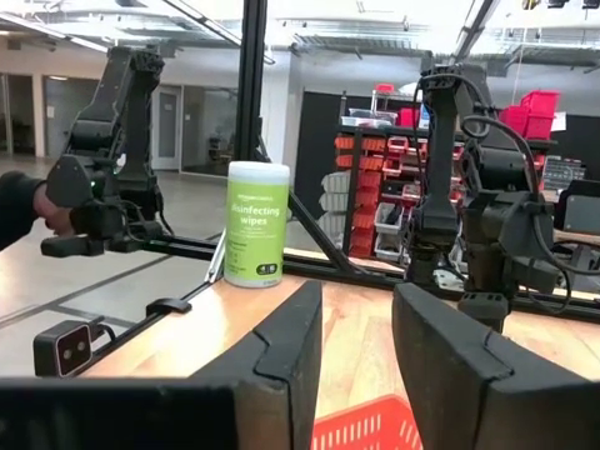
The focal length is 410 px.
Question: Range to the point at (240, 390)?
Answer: approx. 0.036 metres

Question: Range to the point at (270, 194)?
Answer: approx. 0.675 metres

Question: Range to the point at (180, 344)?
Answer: approx. 0.511 metres

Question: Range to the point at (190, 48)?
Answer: approx. 5.298 metres

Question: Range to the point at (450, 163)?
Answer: approx. 0.687 metres

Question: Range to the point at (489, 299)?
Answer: approx. 0.509 metres

